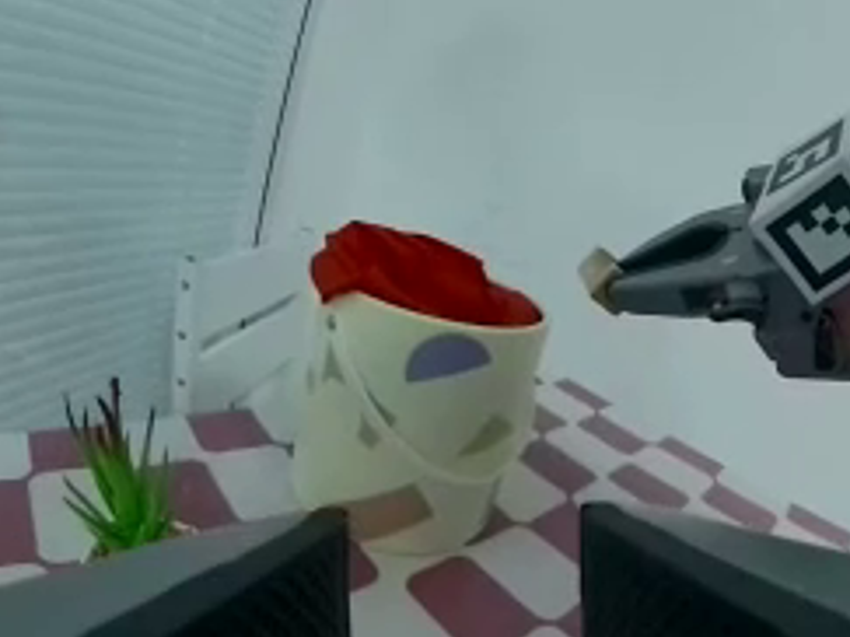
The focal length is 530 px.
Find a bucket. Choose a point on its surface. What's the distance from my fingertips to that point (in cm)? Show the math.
Where the fingertips would meet: pixel (508, 500), depth ≈ 11.0 cm
Bucket: pixel (418, 404), depth ≈ 32.9 cm
Forward = object depth - fingertip depth = 32.9 - 11.0 = 21.9 cm
Right of the fingertips ≈ -4.3 cm
Down from the fingertips ≈ 4.0 cm
Straight-line distance = √(forward² + right² + down²) = √(21.9² + (-4.3)² + 4.0²) = 22.7 cm
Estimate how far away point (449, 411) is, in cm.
33.4
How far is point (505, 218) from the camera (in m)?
0.966
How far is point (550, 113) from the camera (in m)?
0.913
